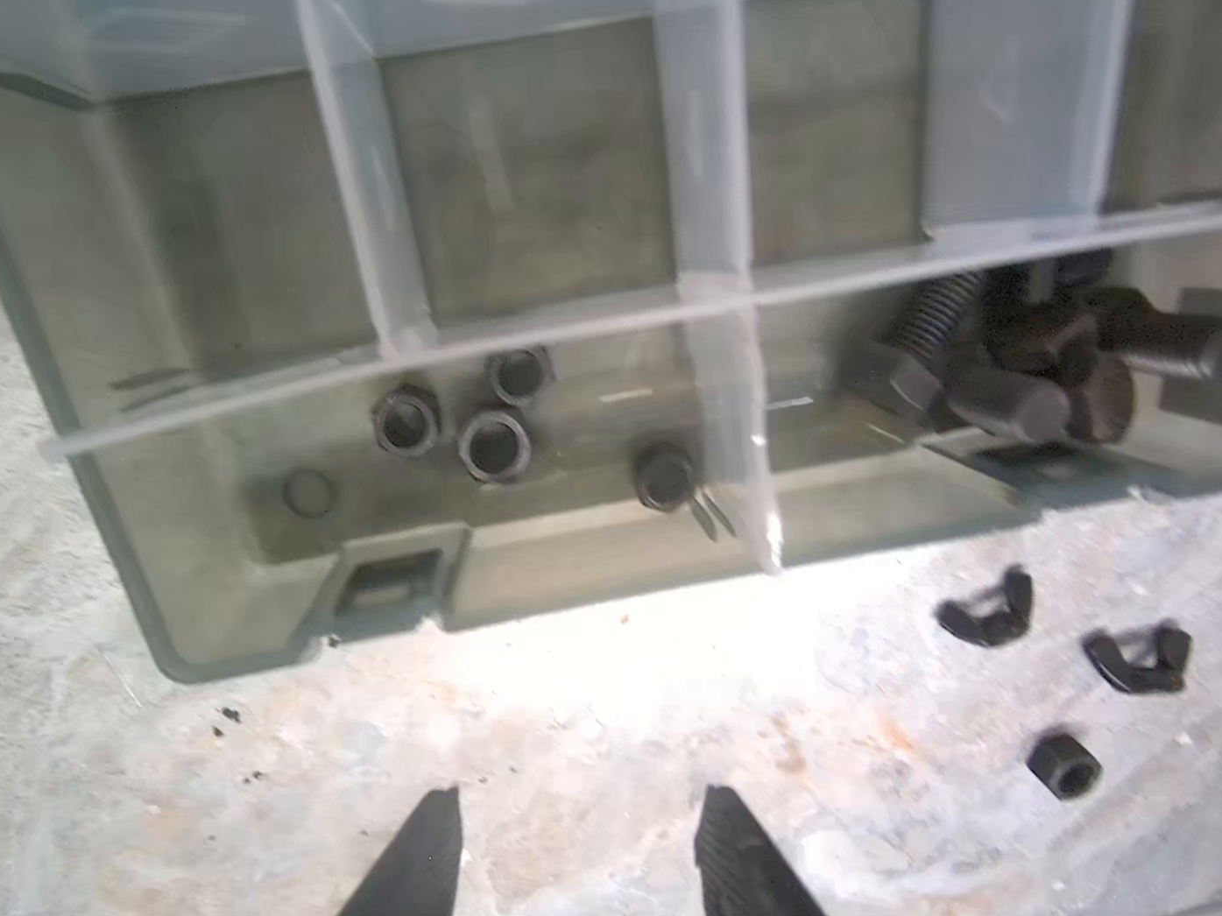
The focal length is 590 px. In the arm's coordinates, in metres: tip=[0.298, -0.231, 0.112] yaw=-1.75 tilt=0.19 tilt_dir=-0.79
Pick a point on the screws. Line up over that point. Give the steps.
Screws: at (1044, 368)
Where the gripper would land: (561, 602)
Error right in the picture ~ 0.140 m
Error up in the picture ~ 0.052 m
Picture right, in the arm's axes = (cos(yaw), sin(yaw)) = (cos(-1.75), sin(-1.75)) = (-0.178, -0.984)
Picture up, in the arm's axes = (-sin(yaw), cos(yaw)) = (0.984, -0.178)
Move = error right * picture right + error up * picture up = 0.140 * (-0.178, -0.984) + 0.052 * (0.984, -0.178) = (0.026, -0.147) m
Target = tip + move = (0.298, -0.231) + (0.026, -0.147) = (0.324, -0.378) m
Distance to move = sqrt(0.026**2 + (-0.147)**2) = 0.149 m
Lined up already (within 0.02 m)? 0.149 >= 0.02, so no
